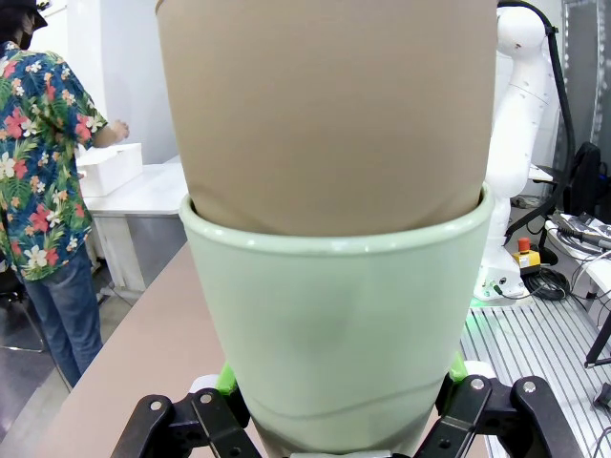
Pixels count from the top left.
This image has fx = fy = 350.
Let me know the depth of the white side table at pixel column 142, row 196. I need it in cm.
~122.3 centimetres
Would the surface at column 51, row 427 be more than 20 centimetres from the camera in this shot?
Yes
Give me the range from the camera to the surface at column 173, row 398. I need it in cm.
~42.8 centimetres
